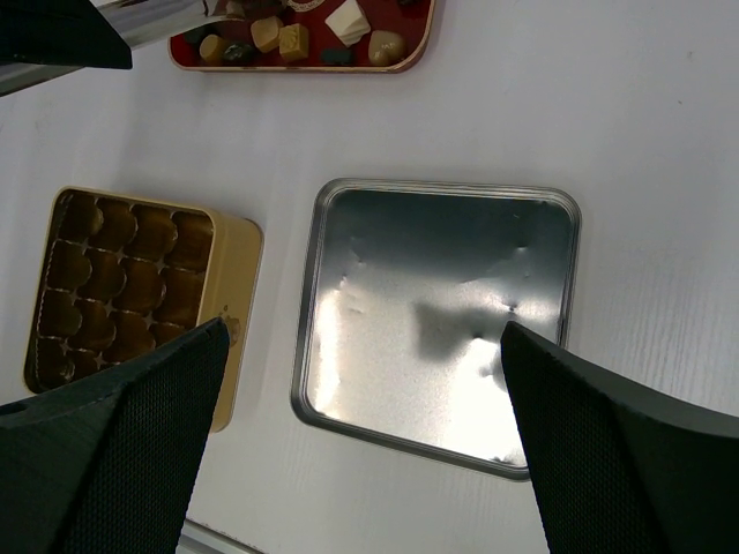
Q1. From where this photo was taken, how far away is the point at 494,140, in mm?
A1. The point at 494,140 sits about 307 mm away.

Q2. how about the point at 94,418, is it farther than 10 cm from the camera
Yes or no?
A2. No.

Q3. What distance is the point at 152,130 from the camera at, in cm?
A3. Approximately 42.2 cm.

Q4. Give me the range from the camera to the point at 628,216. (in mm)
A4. About 275 mm from the camera.

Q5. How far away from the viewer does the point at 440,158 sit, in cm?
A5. The point at 440,158 sits about 32.0 cm away.

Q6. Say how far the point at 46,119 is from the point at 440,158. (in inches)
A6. The distance is about 17.2 in.

